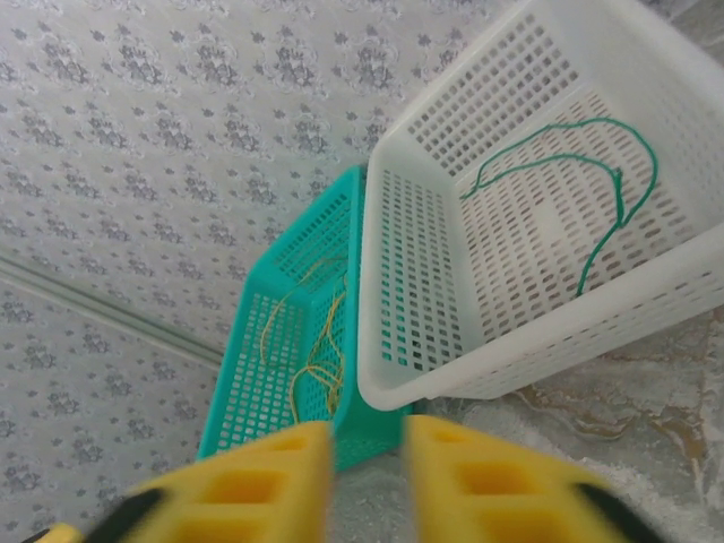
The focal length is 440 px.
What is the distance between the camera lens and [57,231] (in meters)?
0.70

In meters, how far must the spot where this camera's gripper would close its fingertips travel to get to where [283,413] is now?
0.49

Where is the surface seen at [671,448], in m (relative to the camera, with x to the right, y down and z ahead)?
(0.170, 0.098, 0.241)

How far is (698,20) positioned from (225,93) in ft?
1.52

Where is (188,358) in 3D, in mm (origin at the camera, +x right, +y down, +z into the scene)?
(-357, 175, 896)

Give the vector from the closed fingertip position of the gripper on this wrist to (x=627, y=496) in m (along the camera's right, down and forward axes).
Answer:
(0.148, 0.091, 0.153)

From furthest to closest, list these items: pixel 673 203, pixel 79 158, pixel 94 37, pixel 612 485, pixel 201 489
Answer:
1. pixel 79 158
2. pixel 94 37
3. pixel 673 203
4. pixel 612 485
5. pixel 201 489

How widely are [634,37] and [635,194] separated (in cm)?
10.8

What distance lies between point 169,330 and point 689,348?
0.85 metres

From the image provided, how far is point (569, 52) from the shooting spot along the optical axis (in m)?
0.42

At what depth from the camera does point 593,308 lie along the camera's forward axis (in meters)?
0.20

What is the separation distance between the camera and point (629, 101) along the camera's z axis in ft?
1.16

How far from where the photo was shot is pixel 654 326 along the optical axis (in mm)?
259

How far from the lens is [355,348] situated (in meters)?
0.34

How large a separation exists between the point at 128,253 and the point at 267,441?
2.459 feet

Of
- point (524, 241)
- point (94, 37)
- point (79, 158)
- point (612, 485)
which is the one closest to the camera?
point (612, 485)

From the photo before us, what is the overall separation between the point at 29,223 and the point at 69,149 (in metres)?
0.19

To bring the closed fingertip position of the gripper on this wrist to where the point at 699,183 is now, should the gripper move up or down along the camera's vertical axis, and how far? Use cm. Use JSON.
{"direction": "up", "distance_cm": 9.1}

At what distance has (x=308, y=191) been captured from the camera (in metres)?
0.60

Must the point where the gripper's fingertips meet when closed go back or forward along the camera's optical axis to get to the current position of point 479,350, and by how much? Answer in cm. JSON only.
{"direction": "forward", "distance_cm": 14.9}

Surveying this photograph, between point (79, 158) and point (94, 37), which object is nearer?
point (94, 37)

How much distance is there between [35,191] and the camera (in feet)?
2.10

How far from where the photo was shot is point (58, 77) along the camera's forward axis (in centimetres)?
50.5

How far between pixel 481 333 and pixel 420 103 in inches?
10.27

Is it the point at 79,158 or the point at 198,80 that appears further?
the point at 79,158

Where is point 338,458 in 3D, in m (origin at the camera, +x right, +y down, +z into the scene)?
(-0.004, 0.031, 0.073)

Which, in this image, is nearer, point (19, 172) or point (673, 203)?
point (673, 203)
